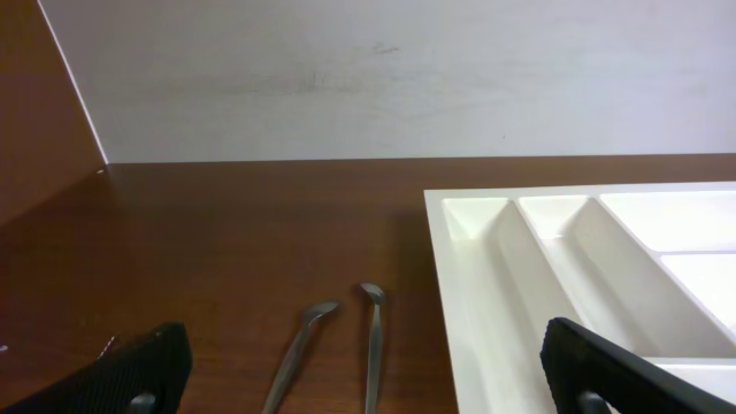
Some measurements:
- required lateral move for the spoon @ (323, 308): left
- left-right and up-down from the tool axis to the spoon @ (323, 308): 2 inches to the left; 6 inches down
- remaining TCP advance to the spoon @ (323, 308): 8 inches
